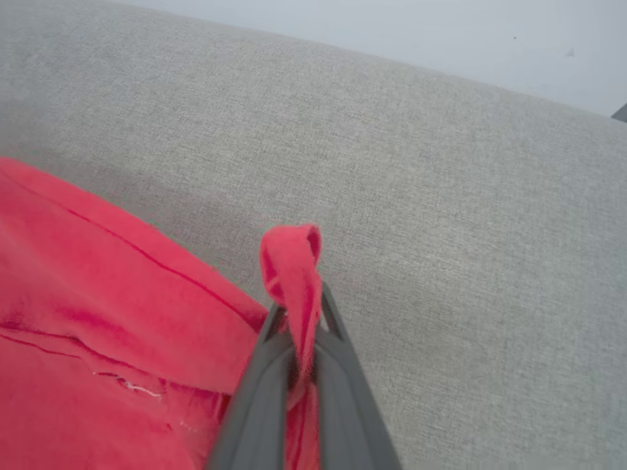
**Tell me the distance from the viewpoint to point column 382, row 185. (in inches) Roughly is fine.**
9 in, roughly.

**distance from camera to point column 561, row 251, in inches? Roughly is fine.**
It's 9 in away.

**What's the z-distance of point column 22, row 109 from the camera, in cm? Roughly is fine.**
Approximately 26 cm.

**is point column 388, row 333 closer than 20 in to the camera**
yes

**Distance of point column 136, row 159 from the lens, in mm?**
I'd estimate 237 mm.

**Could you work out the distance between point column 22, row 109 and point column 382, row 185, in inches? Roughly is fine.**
It comes to 12 in.

